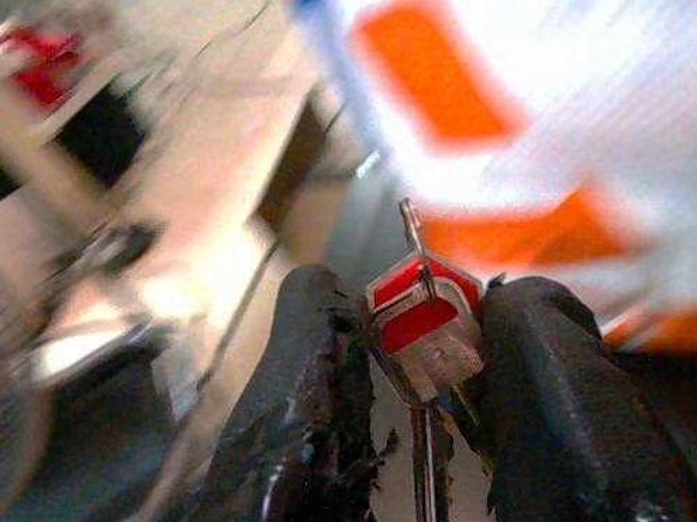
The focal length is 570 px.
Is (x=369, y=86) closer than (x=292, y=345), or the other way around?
(x=292, y=345)

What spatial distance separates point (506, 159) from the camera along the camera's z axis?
17.3cm

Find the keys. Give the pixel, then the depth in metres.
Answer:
(423, 332), 0.091 metres

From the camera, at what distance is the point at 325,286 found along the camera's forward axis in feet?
0.296

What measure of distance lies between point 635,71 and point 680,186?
0.038m

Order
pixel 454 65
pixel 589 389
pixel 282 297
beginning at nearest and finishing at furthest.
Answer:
1. pixel 589 389
2. pixel 282 297
3. pixel 454 65

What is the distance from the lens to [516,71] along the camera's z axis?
148 mm

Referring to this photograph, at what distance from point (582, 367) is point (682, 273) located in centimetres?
13.2

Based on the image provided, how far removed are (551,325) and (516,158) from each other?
106 mm

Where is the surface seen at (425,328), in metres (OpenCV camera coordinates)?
(0.012, 0.011, 0.091)

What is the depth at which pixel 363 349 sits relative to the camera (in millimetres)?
83

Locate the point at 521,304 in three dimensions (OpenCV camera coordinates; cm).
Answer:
(2.5, 0.6, 8.2)

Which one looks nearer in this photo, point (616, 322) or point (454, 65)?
point (454, 65)

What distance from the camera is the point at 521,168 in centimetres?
17.2

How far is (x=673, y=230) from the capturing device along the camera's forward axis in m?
0.161

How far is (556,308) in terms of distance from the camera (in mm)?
81

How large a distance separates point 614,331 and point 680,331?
0.023 meters

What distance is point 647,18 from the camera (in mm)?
120
